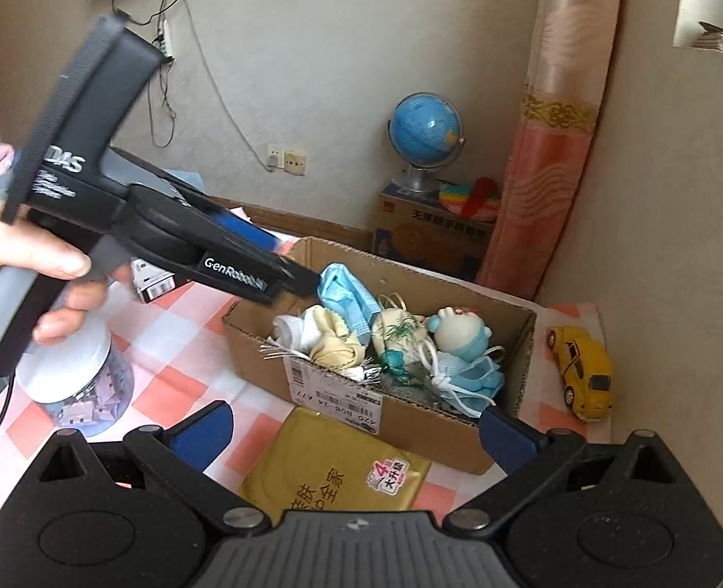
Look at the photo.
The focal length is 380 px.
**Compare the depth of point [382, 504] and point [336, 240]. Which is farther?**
Point [336, 240].

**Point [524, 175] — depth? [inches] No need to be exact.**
I'd estimate 27 inches.

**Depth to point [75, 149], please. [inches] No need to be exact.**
About 4 inches from the camera.

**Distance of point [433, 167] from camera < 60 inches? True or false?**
true

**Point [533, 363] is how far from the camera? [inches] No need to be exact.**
Maybe 14 inches.

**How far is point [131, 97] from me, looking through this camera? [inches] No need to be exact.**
Its depth is about 4 inches.

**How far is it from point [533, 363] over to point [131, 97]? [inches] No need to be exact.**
Straight line: 15 inches.

